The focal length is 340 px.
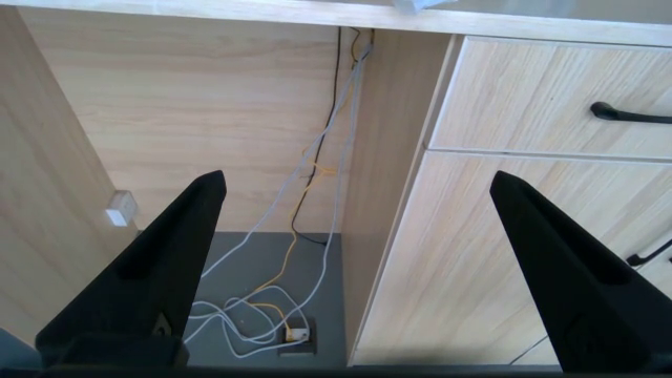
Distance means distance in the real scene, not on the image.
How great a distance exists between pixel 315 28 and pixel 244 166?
1.412ft

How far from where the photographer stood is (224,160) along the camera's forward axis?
38.72 inches

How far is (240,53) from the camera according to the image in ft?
2.527

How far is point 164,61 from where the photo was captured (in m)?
0.780

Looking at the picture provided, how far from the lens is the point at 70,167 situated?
863 millimetres

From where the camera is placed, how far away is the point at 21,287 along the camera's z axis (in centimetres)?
76.3

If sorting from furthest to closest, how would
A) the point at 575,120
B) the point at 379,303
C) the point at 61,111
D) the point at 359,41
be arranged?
the point at 61,111
the point at 359,41
the point at 379,303
the point at 575,120

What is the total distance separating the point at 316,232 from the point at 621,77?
0.974 meters

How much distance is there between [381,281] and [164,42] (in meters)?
0.669

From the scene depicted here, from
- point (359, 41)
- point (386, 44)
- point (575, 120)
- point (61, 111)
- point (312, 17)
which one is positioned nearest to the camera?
point (312, 17)

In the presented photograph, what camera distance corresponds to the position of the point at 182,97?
84.3 cm

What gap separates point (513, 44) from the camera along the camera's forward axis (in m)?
0.301

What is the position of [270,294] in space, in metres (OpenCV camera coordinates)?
(-0.201, 0.280, 1.075)

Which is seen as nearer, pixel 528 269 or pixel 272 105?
pixel 528 269

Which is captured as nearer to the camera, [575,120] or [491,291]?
[575,120]

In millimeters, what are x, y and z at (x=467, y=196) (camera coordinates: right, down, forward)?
(162, -6, 439)

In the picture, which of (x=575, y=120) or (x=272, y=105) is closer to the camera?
(x=575, y=120)

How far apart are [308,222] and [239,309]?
1.110 ft

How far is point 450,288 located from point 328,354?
524 millimetres

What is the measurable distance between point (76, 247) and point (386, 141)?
84.2cm

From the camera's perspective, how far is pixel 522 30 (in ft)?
0.961

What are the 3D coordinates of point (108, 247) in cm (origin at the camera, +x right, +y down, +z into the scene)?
(-65.9, 12.9, 102.3)

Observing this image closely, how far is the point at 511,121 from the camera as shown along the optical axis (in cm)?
35.8
